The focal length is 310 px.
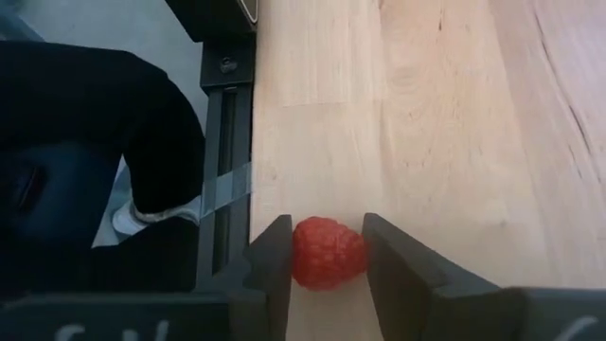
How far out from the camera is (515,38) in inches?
4.56

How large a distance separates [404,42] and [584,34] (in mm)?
65

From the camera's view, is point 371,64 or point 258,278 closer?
point 258,278

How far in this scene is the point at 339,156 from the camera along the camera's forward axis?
0.366 ft

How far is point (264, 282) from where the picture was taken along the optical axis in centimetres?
6.1

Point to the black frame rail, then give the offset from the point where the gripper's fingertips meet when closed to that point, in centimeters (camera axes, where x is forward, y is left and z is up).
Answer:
(220, 142), offset (0.7, 4.1, 3.0)

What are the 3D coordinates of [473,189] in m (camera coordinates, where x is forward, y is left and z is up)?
(0.103, -0.058, -0.006)

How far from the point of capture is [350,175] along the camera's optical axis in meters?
0.11

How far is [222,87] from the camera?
0.12 m

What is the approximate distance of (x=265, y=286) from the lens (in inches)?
2.38

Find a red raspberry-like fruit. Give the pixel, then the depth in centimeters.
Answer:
(329, 253), 8.9 centimeters

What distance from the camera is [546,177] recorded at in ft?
0.33

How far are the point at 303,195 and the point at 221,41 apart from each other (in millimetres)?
72

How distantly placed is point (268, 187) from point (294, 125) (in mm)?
25

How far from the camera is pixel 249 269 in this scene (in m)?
0.07

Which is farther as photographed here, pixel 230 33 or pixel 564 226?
pixel 230 33

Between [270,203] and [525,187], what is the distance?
8.6 cm

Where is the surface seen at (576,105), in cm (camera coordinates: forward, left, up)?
(10.7, -9.7, 2.3)

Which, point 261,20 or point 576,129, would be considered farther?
point 261,20
